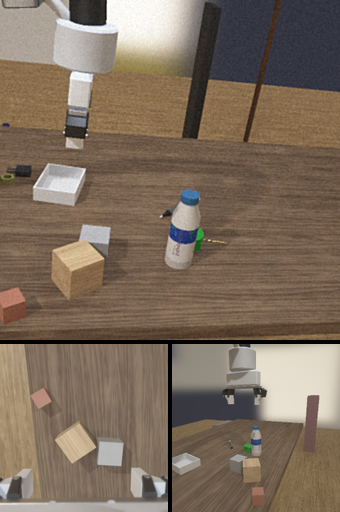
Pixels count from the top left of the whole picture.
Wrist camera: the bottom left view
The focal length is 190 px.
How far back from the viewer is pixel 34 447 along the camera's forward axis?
4.406ft

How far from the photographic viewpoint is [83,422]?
1.330 feet

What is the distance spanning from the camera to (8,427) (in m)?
1.320

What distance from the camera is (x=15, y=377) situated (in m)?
1.271

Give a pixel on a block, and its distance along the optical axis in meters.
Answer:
(75, 442), 0.354 meters

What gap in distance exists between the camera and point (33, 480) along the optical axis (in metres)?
1.379

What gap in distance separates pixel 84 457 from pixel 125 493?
127 mm

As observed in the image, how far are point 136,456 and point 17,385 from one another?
1.094 m

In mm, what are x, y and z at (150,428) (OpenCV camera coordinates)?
(145, 1, 410)

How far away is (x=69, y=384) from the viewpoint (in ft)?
1.291

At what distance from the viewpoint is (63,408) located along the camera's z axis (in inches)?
15.77

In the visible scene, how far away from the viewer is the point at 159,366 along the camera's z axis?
39.1 cm

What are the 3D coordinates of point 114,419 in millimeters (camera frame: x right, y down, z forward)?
(67, -19, 406)

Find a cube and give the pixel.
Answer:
(109,451)
